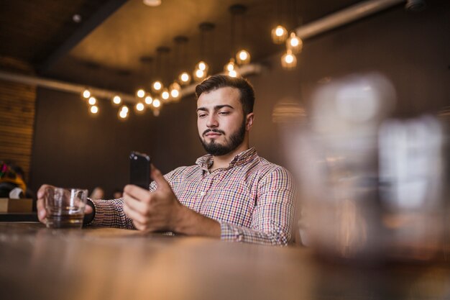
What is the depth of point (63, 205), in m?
0.937
